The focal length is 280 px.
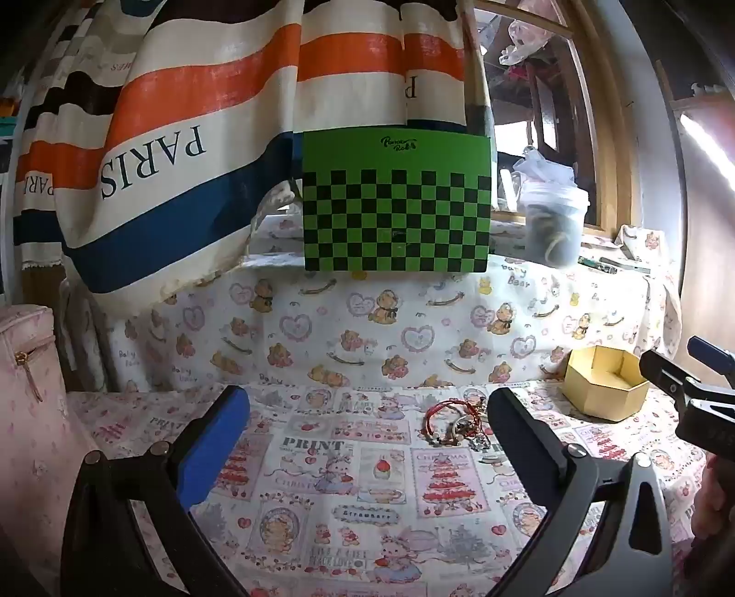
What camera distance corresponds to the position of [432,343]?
30.3cm

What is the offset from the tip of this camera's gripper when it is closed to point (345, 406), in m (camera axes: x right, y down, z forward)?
(-0.021, 0.069, 0.149)

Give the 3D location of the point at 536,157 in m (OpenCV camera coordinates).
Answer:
(0.331, -0.290, 0.417)

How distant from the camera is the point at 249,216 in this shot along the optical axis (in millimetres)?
277

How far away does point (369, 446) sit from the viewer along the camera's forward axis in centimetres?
22.3

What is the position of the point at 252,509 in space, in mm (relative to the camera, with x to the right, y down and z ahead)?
(-81, 145, 151)

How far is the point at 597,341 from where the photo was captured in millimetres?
296

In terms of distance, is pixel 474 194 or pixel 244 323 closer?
pixel 474 194

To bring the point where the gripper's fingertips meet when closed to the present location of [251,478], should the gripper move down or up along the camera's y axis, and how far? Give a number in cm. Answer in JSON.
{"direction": "down", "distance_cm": 10.1}

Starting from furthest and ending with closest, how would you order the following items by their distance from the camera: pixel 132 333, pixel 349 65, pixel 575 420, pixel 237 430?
pixel 132 333
pixel 349 65
pixel 575 420
pixel 237 430

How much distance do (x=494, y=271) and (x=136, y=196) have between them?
372 mm

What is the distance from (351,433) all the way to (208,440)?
0.611 ft

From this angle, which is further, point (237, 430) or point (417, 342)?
point (417, 342)

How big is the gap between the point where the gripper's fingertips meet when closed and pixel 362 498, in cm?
10.9

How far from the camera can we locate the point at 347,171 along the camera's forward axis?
225mm

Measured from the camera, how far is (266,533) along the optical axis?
5.26 inches

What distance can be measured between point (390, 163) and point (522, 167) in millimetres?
373

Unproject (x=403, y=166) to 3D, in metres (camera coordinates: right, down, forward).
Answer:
(0.032, -0.122, 0.222)

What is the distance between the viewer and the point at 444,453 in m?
0.213

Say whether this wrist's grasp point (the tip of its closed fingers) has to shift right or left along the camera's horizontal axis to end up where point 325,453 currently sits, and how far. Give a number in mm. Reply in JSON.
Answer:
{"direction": "left", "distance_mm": 33}

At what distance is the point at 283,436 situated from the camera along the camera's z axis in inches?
8.96

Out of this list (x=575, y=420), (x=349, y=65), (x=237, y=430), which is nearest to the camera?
(x=237, y=430)

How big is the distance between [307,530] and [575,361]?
371mm

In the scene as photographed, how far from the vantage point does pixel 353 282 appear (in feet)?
0.925

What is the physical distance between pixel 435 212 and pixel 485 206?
0.049 m

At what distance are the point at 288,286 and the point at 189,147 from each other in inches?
7.41

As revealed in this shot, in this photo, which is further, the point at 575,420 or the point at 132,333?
the point at 132,333
